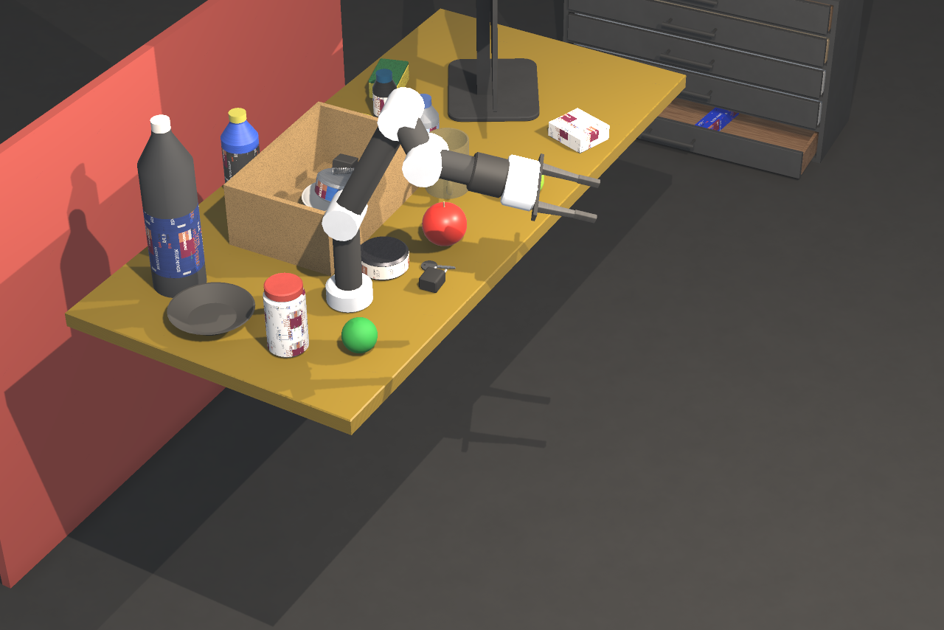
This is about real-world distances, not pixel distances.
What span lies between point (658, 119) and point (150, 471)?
1.650 m

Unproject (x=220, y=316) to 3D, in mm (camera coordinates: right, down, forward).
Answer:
(-402, 3, 3098)

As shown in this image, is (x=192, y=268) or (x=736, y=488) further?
(x=736, y=488)

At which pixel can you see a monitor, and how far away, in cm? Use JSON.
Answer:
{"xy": [477, 79], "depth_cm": 361.2}

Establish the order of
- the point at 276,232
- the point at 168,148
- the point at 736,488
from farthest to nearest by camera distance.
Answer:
the point at 736,488 → the point at 276,232 → the point at 168,148

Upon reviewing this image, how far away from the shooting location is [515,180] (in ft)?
9.448

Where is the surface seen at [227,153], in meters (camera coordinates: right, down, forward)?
(-0.420, -0.278, 3.327)

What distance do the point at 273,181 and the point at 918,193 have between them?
6.522 feet

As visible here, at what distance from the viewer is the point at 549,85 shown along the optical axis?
3.678m

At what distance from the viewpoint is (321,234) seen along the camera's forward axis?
3.149m

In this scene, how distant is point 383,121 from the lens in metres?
2.879

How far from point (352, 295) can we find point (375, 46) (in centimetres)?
232.8

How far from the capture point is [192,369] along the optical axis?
302.8cm

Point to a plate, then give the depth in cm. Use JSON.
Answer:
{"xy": [211, 308], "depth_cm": 311.6}

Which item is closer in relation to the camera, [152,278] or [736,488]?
[152,278]

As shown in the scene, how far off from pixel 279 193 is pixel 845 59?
1935 millimetres

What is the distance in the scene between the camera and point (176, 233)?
3071 millimetres

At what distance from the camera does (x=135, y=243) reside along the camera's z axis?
3.678m

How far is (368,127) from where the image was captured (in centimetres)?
336.8
